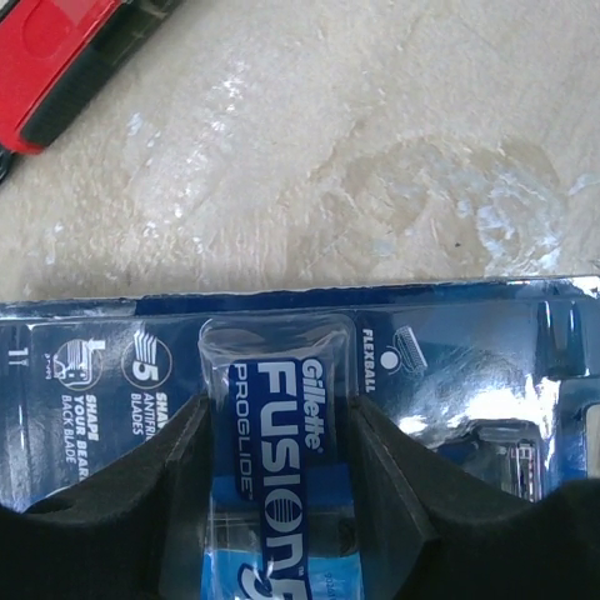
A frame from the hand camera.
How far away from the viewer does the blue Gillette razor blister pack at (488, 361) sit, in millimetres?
155 mm
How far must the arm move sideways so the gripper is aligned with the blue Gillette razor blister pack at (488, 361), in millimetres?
Right: 59 mm
